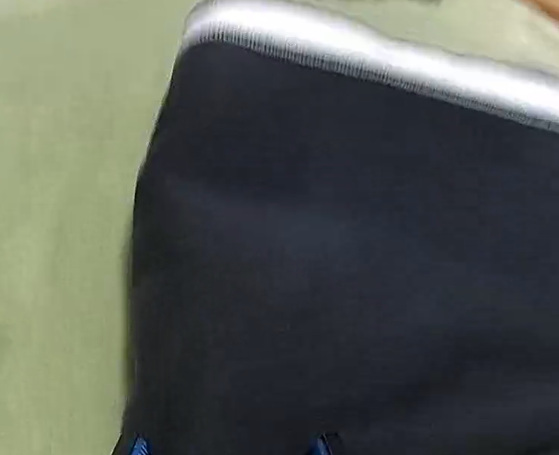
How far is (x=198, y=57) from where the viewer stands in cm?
23.5

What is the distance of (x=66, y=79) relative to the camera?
0.306 metres

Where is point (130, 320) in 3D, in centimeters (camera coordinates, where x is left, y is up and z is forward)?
(6.0, -3.6, 17.8)

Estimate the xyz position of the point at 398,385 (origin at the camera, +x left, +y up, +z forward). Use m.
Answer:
(-0.039, -0.049, 0.139)

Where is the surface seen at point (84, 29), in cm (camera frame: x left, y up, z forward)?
(17.0, 19.2, 37.6)

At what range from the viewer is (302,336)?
0.144 m

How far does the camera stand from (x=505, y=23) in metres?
0.806

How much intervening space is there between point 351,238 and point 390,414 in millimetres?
72

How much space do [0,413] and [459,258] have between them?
0.631 ft

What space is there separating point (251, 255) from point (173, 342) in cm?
4.2

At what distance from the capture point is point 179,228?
0.555ft

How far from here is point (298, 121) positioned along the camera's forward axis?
0.706 ft

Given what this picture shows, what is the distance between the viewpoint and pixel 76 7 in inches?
16.44

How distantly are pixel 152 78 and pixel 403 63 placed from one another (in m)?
0.173

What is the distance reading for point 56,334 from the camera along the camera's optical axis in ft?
0.545

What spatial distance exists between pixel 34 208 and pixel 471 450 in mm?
220

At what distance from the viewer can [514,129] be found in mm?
262

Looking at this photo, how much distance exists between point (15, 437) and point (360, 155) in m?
0.185

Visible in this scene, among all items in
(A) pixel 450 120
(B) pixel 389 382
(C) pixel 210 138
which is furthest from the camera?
(A) pixel 450 120

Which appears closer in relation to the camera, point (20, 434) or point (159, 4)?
point (20, 434)

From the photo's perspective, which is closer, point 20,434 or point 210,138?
point 20,434

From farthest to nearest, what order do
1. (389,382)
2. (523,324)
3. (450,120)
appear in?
(450,120)
(523,324)
(389,382)

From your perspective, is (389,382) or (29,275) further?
(29,275)
